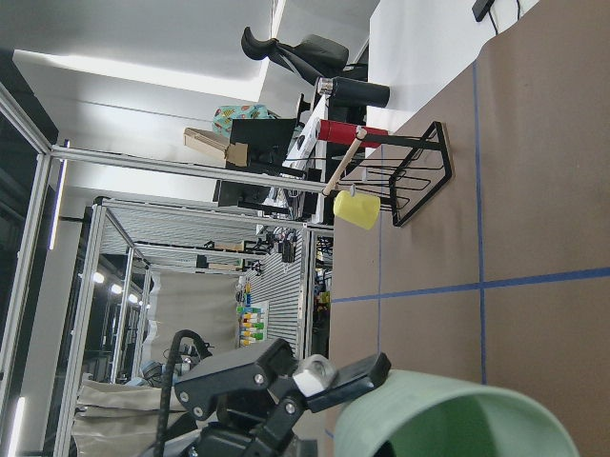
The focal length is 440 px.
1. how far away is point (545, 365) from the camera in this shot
approximately 0.56 meters
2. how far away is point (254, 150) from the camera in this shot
approximately 2.33 meters
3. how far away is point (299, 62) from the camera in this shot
approximately 2.82 meters
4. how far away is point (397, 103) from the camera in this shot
approximately 1.35 meters
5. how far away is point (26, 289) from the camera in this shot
approximately 1.26 meters
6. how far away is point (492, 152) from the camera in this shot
approximately 0.70 meters
